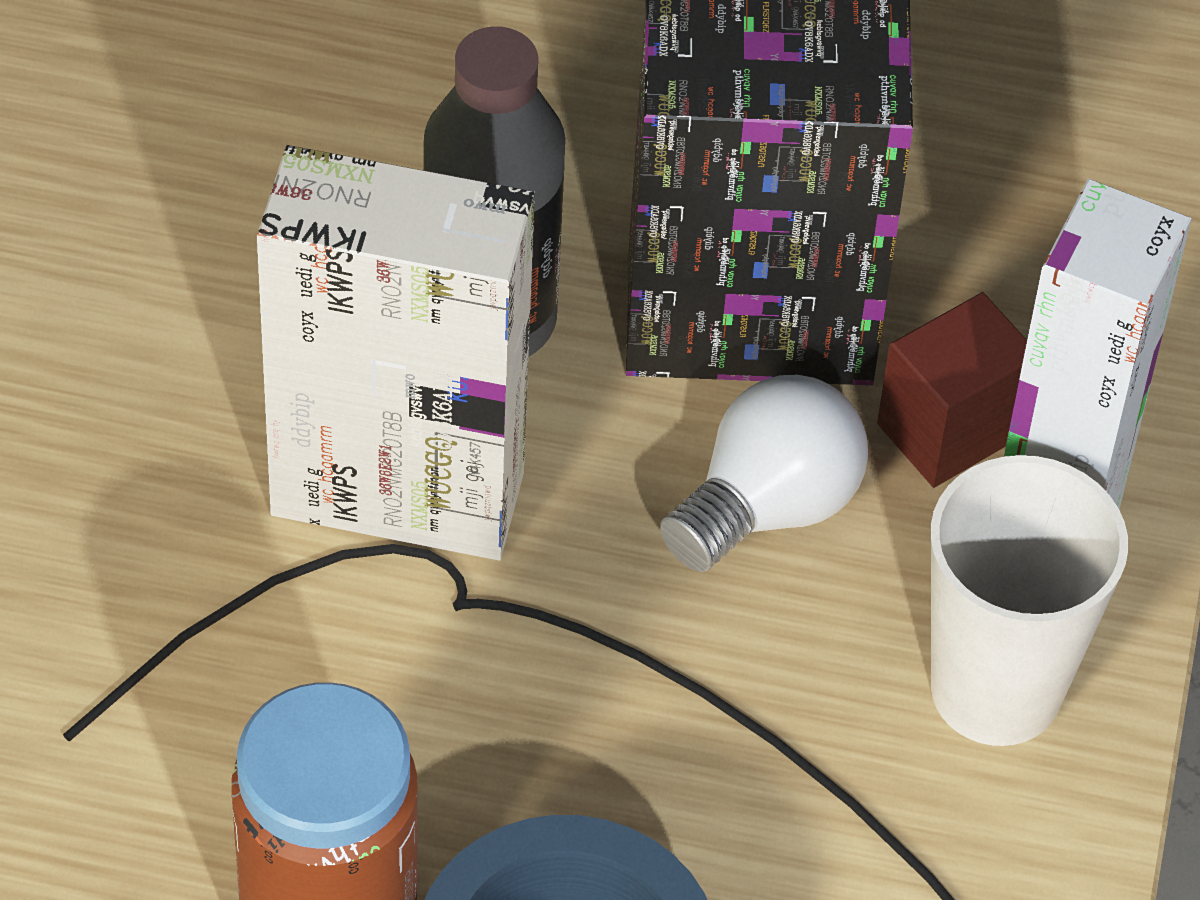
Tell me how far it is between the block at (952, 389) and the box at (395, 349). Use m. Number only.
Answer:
0.2
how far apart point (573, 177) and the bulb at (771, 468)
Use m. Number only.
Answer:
0.2
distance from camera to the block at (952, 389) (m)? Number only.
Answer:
1.6
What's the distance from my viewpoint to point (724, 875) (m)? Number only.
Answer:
1.5
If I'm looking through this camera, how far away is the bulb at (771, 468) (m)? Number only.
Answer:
1.6
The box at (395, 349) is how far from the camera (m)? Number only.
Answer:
1.5
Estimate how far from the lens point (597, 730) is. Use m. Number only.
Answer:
1.6
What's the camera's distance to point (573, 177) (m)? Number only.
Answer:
1.7
